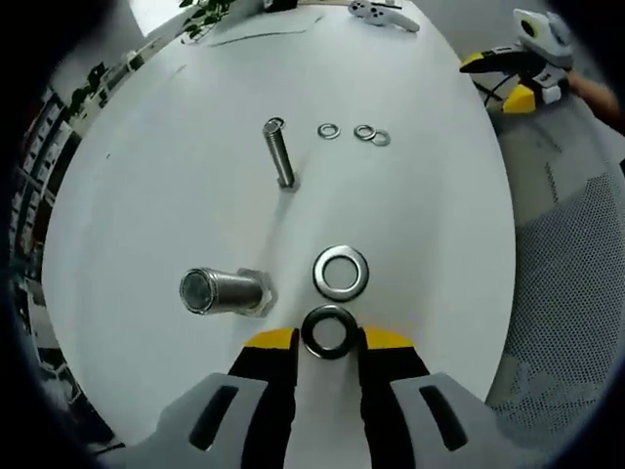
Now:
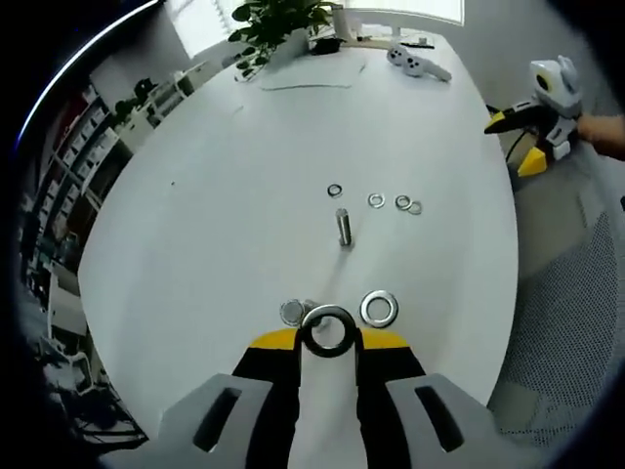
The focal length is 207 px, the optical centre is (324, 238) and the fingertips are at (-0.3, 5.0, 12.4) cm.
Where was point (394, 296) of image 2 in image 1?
[361, 255]
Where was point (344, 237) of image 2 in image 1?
[284, 176]
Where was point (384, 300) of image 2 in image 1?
[348, 259]
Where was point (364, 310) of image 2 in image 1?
[320, 273]
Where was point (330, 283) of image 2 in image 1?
[269, 240]
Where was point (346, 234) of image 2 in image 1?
[286, 171]
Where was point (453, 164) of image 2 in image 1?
[424, 98]
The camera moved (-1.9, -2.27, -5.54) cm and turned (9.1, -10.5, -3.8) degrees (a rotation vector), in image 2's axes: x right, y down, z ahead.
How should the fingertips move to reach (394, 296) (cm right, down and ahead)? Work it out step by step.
Same point in image 1: (361, 255)
Lens distortion: small
With the camera's turn undone = (361, 255) rotated by (-9.1, 10.5, 3.8) degrees = (401, 295)
Shift in x = 401 - 394 = 7 px, too small to triangulate
Estimated depth ≈ 18.5 cm
Right of the camera ≈ 6.7 cm
Down from the camera ≈ 5.6 cm
From the fingertips = (right, down, depth) - fingertips = (6.7, 5.6, 18.5) - (-0.3, 5.0, 12.4) = (7.0, 0.6, 6.1) cm
Between the fingers? no
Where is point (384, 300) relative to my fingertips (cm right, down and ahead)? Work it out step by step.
Same point in image 1: (348, 259)
Lens distortion: small
With the camera's turn undone = (348, 259) rotated by (-9.1, 10.5, 3.8) degrees = (386, 298)
Shift in x = 386 - 384 = 2 px, too small to triangulate
Estimated depth ≈ 18.6 cm
Right of the camera ≈ 5.7 cm
Down from the camera ≈ 5.9 cm
From the fingertips = (right, down, depth) - fingertips = (5.7, 5.9, 18.6) - (-0.3, 5.0, 12.4) = (6.0, 0.9, 6.2) cm
Between the fingers? no
